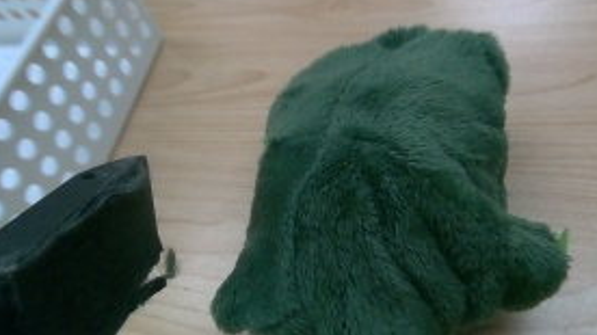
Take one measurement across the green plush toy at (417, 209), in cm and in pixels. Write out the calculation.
True span ≈ 11.5 cm
Edge pixels: (261, 162), (569, 255)
Span in the image = sqrt((569 - 261)^2 + (255 - 162)^2) = 322 px
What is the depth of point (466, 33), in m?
0.200
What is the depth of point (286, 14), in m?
0.325
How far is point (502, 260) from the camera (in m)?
0.153
